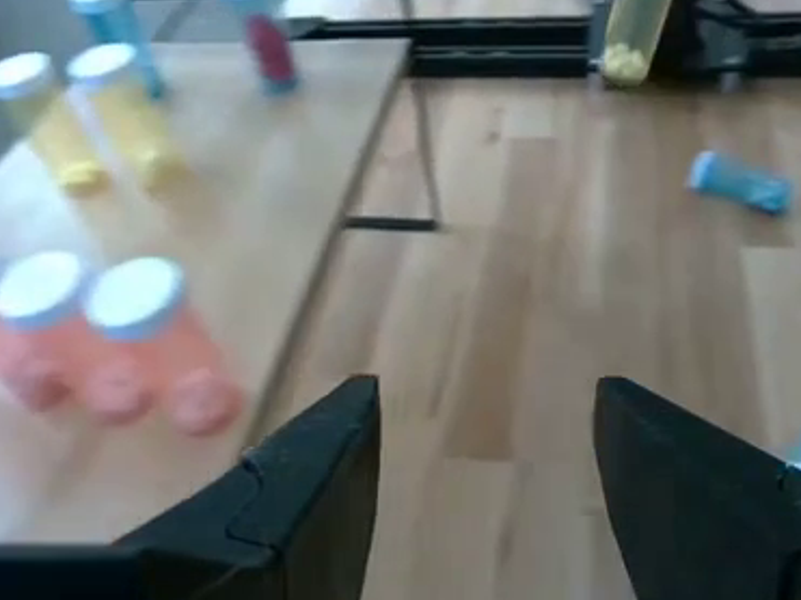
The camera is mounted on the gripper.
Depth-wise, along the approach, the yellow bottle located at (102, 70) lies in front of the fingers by 207 millimetres.
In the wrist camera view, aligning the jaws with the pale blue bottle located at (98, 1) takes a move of 178 millimetres to the left and 72 millimetres up.
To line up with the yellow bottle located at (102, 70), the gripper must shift left.
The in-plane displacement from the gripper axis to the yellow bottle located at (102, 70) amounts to 150 millimetres to the left and 42 millimetres up.
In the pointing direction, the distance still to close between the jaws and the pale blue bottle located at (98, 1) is 273 millimetres.
